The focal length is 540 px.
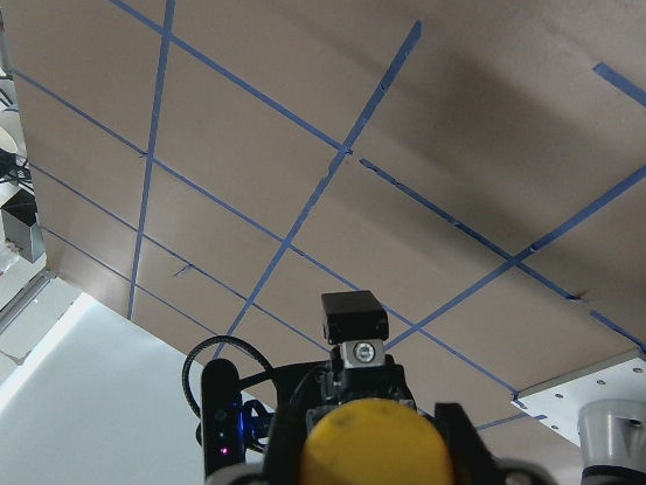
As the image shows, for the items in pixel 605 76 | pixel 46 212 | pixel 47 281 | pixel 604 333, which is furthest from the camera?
pixel 47 281

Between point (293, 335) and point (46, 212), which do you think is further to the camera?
point (46, 212)

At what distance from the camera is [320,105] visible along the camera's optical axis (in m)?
0.591

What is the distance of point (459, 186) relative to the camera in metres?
0.589

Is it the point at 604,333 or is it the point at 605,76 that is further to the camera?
the point at 604,333

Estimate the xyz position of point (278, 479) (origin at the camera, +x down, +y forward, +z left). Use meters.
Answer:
(0.051, 0.116, 0.009)

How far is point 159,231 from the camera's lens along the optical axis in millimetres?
972

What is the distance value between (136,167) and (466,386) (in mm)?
637

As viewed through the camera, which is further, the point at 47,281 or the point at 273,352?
the point at 47,281

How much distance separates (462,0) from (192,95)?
1.169ft

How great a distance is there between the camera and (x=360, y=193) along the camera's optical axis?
667 mm

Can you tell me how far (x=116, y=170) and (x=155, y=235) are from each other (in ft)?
0.505

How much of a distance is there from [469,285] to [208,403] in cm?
46.0

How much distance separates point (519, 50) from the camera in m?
0.452

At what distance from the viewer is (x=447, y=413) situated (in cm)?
14.8

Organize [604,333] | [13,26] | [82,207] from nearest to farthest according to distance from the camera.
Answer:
[604,333]
[13,26]
[82,207]

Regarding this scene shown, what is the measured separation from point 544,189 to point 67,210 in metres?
0.899

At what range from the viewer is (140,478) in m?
2.005

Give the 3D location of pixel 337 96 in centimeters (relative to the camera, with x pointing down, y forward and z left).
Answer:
(-15.4, 57.2, -1.5)

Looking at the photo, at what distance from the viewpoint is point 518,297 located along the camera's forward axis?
2.230 ft

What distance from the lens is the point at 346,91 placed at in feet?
1.846

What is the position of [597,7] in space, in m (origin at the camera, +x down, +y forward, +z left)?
(-0.176, 0.403, -0.206)

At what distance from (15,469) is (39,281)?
1070 mm
